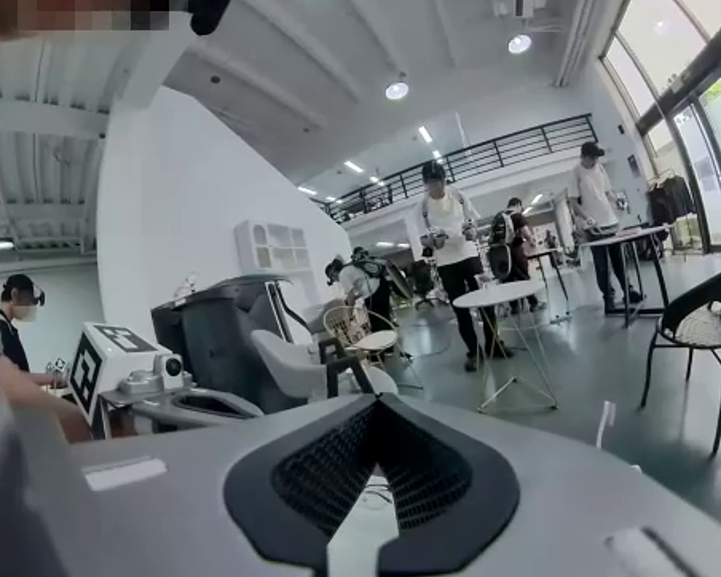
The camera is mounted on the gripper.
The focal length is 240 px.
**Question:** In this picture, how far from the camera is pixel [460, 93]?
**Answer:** I'd estimate 444.3 cm.

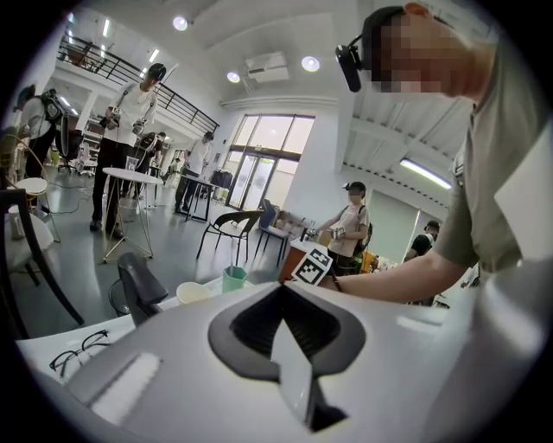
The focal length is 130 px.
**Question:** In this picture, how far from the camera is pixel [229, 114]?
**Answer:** I'd estimate 487.2 cm.

